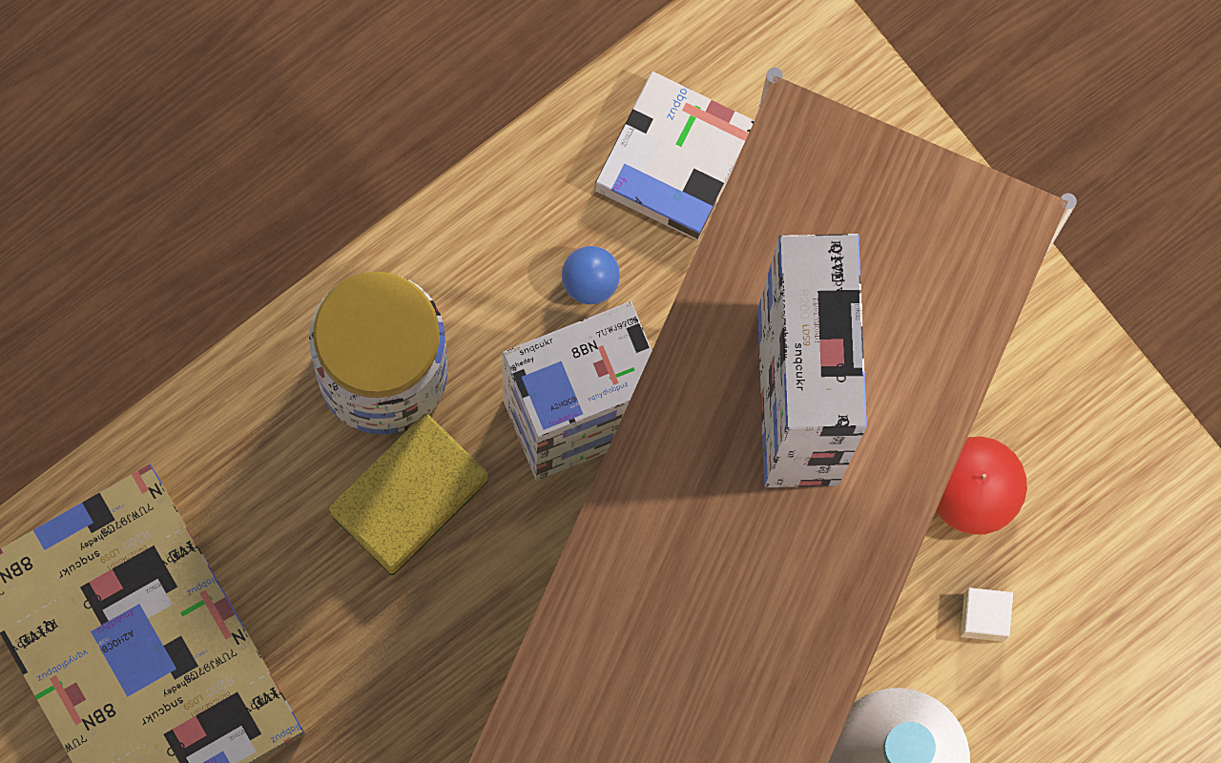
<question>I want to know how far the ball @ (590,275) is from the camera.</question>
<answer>2.7 m.</answer>
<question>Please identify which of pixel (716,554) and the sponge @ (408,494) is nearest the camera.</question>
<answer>Should be pixel (716,554).</answer>
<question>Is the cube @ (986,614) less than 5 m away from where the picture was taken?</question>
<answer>yes</answer>
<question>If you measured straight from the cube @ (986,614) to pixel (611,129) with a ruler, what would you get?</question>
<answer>Close to 0.4 m.</answer>
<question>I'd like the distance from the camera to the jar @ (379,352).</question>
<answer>2.6 m from the camera.</answer>
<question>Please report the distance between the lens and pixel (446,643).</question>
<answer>Looks like 2.7 m.</answer>
